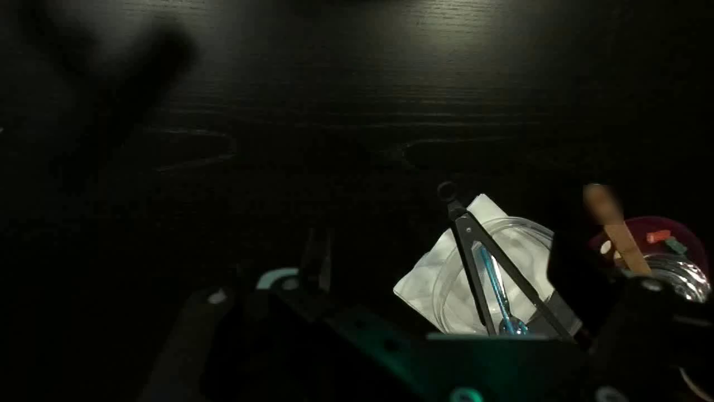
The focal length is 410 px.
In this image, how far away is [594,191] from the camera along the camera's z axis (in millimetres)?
454

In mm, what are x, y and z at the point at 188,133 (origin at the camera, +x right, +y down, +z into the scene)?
(-195, -78, 467)

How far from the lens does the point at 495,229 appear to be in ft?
1.612

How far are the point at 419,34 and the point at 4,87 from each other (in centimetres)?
45.9

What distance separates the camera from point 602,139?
0.502 meters

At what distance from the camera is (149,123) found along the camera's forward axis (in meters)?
0.463

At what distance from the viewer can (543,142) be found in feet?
1.633

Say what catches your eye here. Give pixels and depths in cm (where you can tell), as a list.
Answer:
- blue pencil [491, 270]
- white napkin [420, 284]: 52.0 cm

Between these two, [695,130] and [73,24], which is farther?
[695,130]

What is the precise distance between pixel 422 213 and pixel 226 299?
1.354 ft

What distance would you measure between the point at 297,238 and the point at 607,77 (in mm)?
418

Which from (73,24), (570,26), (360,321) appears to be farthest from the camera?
(570,26)

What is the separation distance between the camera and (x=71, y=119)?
1.497 ft

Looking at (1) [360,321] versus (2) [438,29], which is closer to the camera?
(1) [360,321]

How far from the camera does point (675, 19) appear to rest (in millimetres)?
481

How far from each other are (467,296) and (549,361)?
459 millimetres

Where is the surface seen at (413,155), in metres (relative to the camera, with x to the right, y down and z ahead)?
(0.064, -0.056, 0.490)

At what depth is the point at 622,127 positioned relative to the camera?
1.643 feet
